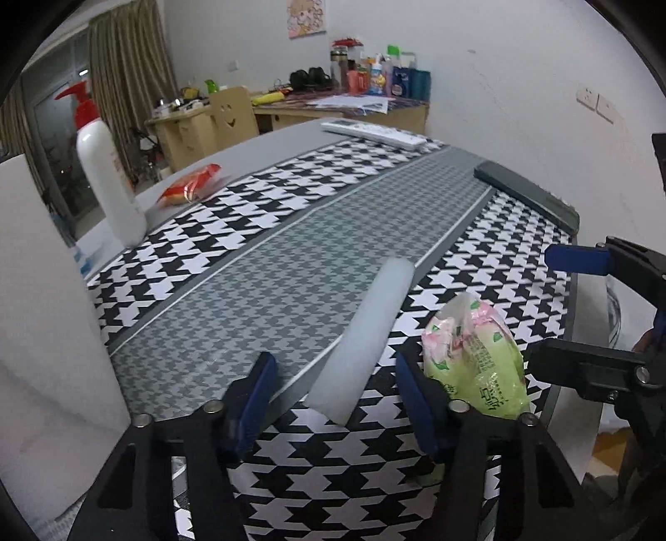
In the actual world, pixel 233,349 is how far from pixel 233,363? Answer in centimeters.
0.9
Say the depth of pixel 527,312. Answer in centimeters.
14.6
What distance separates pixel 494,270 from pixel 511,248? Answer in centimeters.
4.5
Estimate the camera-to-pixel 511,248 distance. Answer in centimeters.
19.0
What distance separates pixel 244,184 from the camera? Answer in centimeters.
27.2
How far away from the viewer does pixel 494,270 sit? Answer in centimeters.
17.2
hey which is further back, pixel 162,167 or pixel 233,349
pixel 162,167
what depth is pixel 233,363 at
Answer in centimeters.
13.3
